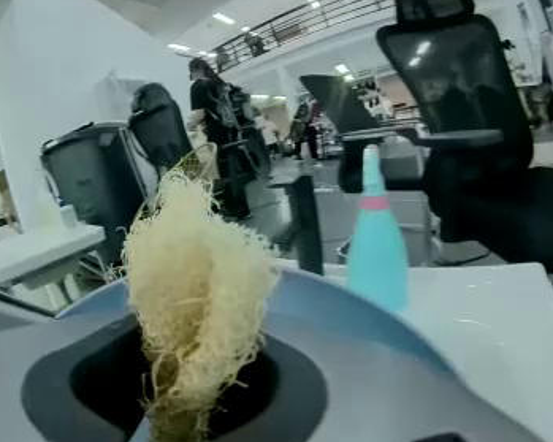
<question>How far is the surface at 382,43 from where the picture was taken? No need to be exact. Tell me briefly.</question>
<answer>The surface at 382,43 lies at roughly 28in from the camera.</answer>
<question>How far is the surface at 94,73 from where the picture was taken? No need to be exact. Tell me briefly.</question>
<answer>The surface at 94,73 lies at roughly 77in from the camera.</answer>
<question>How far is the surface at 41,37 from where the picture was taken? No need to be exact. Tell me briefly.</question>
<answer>The surface at 41,37 lies at roughly 49in from the camera.</answer>
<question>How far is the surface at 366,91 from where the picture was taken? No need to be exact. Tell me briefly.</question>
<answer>The surface at 366,91 lies at roughly 202in from the camera.</answer>
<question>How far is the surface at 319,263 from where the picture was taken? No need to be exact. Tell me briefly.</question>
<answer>The surface at 319,263 lies at roughly 15in from the camera.</answer>
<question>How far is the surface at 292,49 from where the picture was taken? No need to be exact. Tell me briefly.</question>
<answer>The surface at 292,49 lies at roughly 199in from the camera.</answer>
